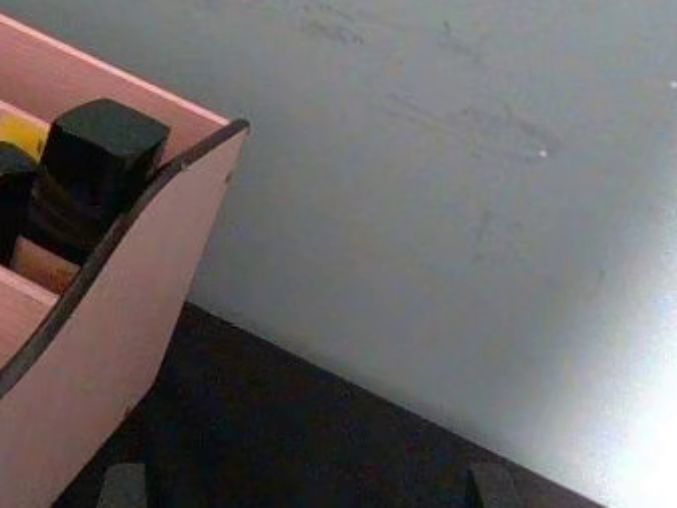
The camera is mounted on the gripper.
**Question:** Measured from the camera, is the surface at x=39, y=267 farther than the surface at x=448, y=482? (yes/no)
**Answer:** No

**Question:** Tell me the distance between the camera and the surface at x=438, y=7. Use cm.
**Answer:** Roughly 37.1 cm

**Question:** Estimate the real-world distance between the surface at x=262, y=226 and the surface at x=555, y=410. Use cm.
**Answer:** Roughly 18.4 cm

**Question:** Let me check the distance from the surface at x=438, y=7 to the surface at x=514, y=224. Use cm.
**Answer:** Roughly 11.2 cm

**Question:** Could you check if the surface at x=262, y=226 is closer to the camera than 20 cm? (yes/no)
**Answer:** No

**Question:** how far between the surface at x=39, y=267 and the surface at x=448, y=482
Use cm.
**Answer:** Roughly 23.9 cm

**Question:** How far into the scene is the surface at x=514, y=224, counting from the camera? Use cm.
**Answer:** Roughly 40.2 cm

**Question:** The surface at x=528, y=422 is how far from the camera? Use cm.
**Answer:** Roughly 44.0 cm

